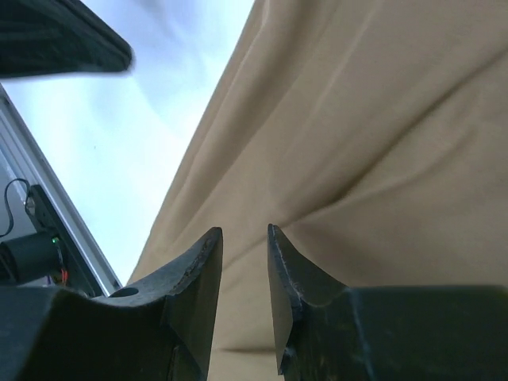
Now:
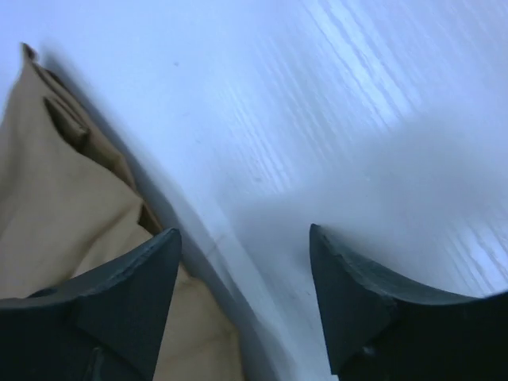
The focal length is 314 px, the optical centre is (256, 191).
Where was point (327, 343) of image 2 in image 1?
on the gripper
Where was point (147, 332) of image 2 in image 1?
on the gripper
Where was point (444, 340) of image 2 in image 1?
on the gripper
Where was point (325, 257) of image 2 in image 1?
on the gripper
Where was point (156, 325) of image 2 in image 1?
on the gripper
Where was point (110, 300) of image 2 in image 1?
on the gripper
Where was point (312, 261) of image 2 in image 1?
on the gripper
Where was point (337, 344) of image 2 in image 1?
on the gripper
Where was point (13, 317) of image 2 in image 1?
on the gripper
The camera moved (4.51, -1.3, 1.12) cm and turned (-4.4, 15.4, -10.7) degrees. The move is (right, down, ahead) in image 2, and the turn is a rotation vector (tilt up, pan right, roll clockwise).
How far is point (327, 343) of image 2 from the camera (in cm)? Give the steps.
In image 1: it moves with the camera, so can't triangulate
Estimated depth ~ 11.5 cm
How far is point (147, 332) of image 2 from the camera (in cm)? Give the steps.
In image 1: it moves with the camera, so can't triangulate
Estimated depth ~ 10.3 cm
